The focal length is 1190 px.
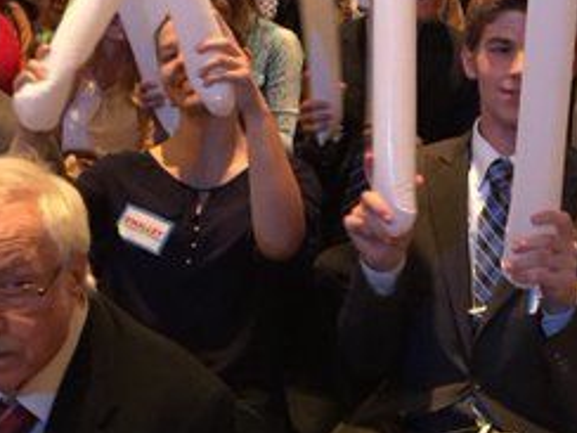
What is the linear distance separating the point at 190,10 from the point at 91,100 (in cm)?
137

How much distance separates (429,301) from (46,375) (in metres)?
0.78

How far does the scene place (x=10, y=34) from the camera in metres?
3.75

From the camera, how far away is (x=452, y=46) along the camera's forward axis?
329cm

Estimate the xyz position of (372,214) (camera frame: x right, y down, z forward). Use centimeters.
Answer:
(13, 0, 180)

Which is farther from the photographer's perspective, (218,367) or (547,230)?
(218,367)

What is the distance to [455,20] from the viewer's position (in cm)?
365

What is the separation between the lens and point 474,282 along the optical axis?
220 centimetres

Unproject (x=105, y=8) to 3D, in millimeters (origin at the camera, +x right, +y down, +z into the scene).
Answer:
(-280, -317, 1797)

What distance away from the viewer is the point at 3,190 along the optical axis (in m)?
1.64

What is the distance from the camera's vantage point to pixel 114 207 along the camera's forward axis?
2427 millimetres

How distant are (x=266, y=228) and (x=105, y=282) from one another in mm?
395

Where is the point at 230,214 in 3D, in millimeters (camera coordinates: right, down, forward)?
(-114, -6, 2343)

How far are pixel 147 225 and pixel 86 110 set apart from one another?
73 cm

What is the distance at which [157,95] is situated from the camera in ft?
7.94

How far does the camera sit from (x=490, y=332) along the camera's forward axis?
2.15m

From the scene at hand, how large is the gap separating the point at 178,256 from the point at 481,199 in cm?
59

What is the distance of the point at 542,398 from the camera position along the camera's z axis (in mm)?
2122

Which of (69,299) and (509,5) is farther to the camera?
(509,5)

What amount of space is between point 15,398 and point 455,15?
7.67 feet

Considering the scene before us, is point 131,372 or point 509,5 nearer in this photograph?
point 131,372
